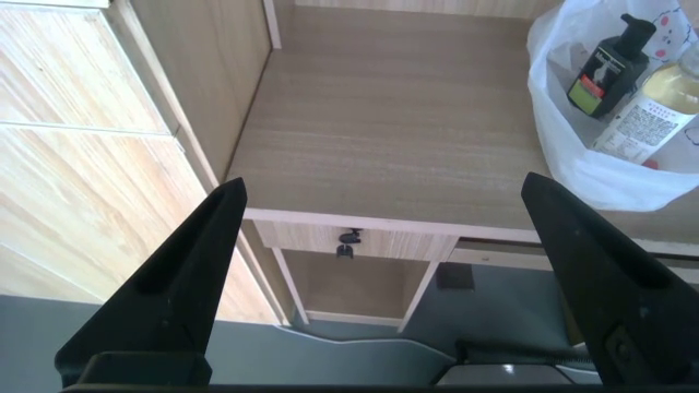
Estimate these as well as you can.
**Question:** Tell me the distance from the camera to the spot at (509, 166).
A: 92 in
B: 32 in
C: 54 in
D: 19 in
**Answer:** D

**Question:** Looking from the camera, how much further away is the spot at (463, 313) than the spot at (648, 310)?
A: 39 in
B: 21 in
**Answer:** A

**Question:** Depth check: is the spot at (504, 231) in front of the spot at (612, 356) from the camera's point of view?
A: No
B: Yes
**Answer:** A

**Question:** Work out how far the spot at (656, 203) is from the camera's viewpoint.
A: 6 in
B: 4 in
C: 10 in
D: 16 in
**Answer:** D

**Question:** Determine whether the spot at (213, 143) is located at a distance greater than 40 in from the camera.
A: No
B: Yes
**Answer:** A

